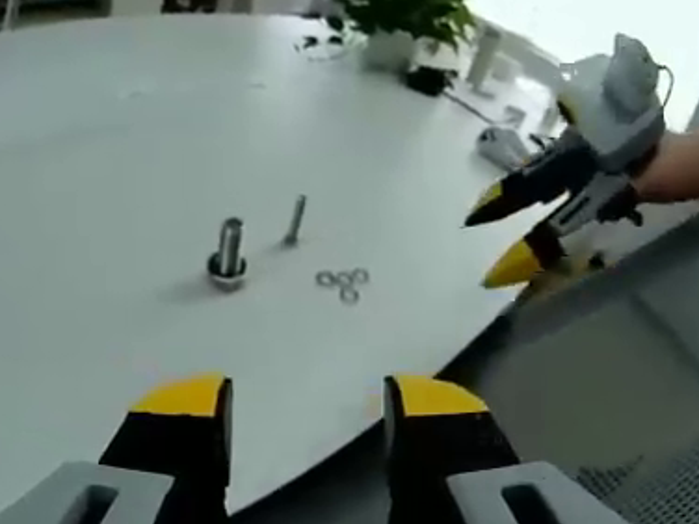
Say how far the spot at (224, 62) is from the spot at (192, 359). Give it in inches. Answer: 27.0 inches
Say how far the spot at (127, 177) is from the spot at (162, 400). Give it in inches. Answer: 15.5 inches
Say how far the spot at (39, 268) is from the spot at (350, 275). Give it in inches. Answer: 12.0 inches
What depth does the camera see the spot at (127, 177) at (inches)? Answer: 15.6 inches
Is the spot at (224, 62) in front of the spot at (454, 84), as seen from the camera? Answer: yes
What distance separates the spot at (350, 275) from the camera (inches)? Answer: 15.8 inches
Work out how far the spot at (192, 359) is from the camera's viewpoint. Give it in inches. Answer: 11.2 inches
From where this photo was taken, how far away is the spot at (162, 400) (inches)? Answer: 3.5 inches
